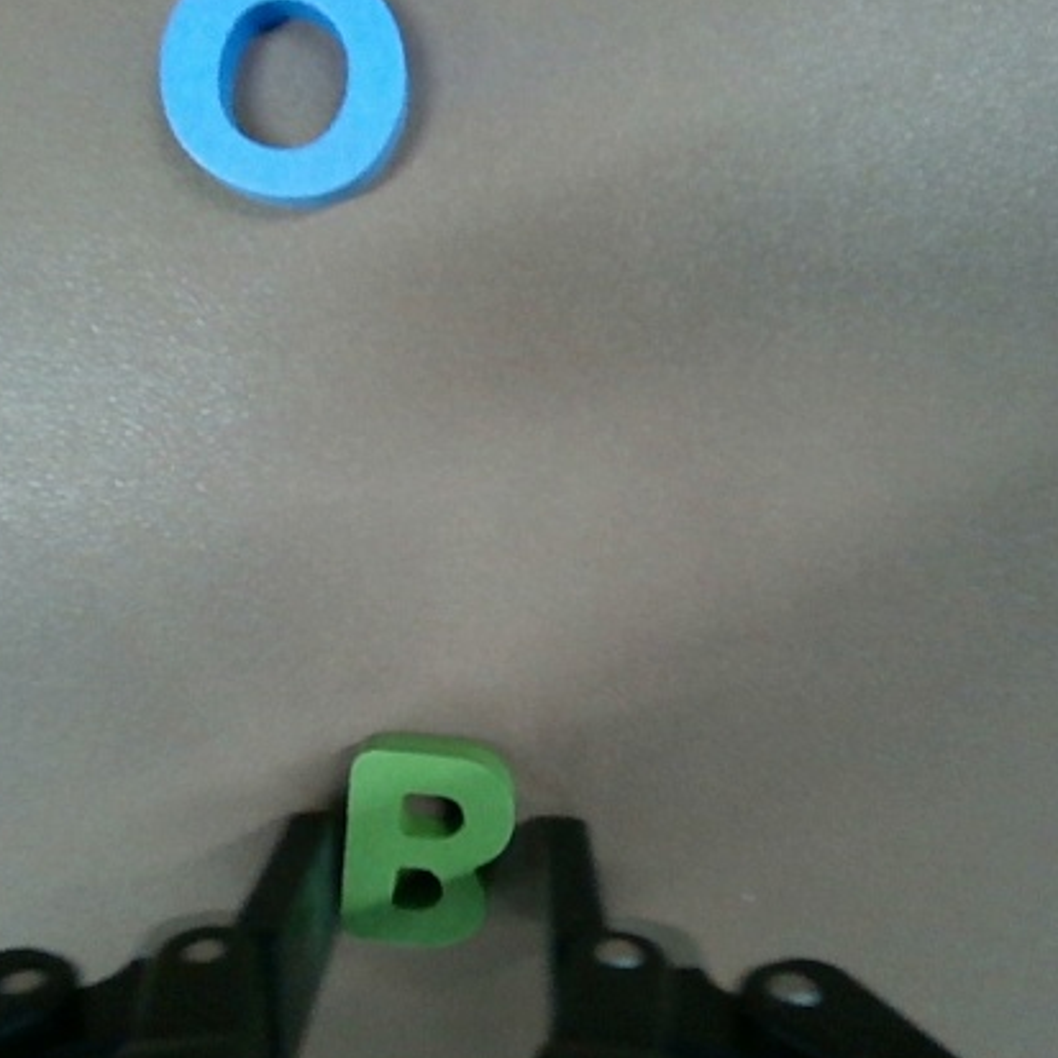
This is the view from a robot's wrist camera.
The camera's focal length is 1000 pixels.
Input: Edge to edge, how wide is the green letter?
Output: Roughly 0.024 m.
